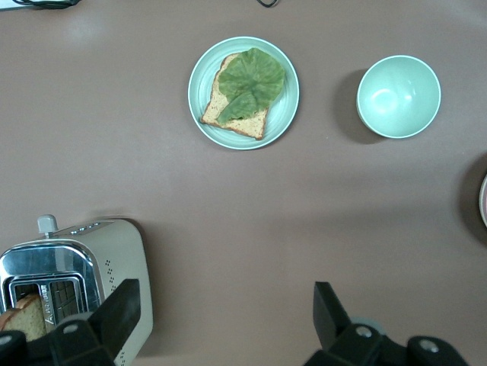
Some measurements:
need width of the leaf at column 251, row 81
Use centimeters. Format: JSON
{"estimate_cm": 10.4}

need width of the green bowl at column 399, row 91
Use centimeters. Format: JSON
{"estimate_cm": 13.3}

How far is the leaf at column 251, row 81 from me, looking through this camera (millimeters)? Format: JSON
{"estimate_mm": 528}

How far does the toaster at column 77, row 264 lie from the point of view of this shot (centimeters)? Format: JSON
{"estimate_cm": 41.1}

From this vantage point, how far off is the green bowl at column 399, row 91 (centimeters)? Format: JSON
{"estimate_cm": 52.3}

